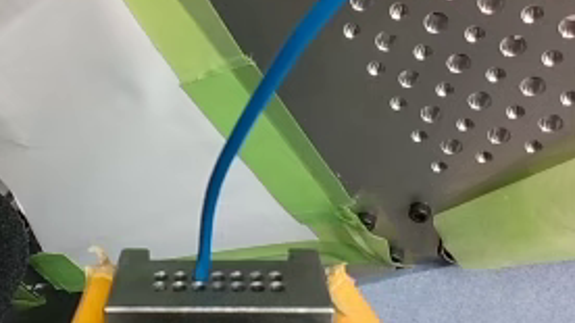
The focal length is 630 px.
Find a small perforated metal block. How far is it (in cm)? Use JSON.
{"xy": [251, 311], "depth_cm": 11.3}
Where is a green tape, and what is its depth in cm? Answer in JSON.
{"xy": [534, 221], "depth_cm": 27.4}
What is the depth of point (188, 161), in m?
0.35
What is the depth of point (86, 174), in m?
0.41
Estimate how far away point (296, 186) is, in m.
0.34
